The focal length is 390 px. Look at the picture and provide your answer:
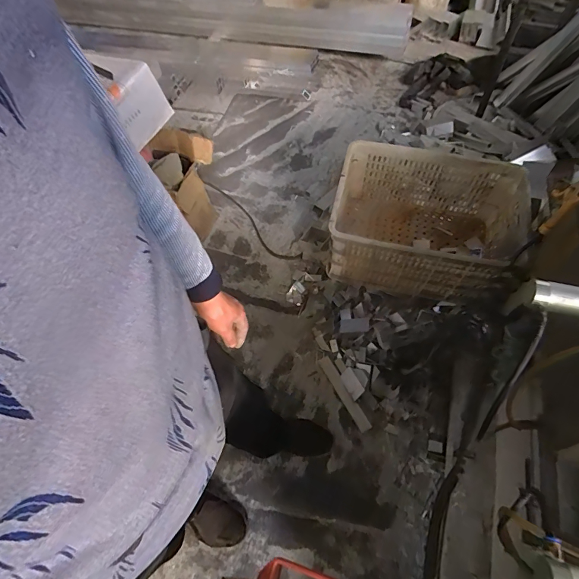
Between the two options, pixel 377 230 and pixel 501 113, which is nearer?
pixel 377 230

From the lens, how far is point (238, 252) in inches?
61.85

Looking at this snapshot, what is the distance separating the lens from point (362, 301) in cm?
133.9

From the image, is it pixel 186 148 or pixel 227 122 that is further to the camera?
pixel 227 122

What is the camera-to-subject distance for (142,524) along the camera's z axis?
298 millimetres

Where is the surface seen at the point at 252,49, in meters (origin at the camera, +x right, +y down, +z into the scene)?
(-0.193, -1.281, 2.030)

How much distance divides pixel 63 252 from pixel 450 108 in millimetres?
2004

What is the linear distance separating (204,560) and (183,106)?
1.966 m

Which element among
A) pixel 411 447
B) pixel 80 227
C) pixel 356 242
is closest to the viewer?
pixel 80 227

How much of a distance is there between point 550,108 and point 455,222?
1049 millimetres

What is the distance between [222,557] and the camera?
1.078 meters

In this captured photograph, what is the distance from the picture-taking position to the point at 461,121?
65.08 inches

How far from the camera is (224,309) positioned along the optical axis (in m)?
0.605

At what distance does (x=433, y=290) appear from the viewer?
1.124 meters

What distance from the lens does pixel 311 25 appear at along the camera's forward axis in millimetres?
1893

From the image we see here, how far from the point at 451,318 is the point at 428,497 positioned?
0.506 metres

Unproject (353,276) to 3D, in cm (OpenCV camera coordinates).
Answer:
(19.5, -4.2, 117.4)

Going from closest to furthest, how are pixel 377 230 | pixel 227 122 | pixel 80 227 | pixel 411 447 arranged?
pixel 80 227 < pixel 411 447 < pixel 377 230 < pixel 227 122

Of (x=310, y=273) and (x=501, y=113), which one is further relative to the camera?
(x=501, y=113)

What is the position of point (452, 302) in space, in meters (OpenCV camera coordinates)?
(0.485, 0.038, 1.147)

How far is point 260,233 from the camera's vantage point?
5.280ft

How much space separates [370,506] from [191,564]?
0.505 meters

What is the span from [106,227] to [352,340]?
1.147 meters
